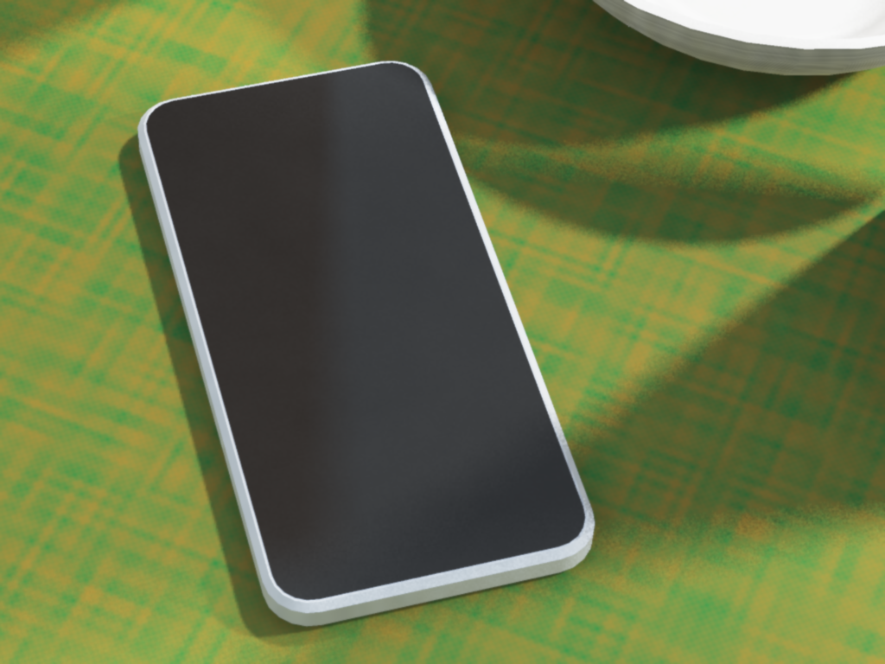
Tell me whether the surface at (425, 541) is closer to the camera than the surface at (580, 27).
[a] No
[b] Yes
[b] Yes
Give the depth of the surface at (775, 622) relative to the camera.
[a] 0.252 m
[b] 0.531 m
[c] 0.120 m
[d] 1.119 m
[b] 0.531 m
Estimate depth: the phone at (359, 346).
[a] 0.987 m
[b] 3.050 m
[c] 1.735 m
[d] 0.562 m
[d] 0.562 m
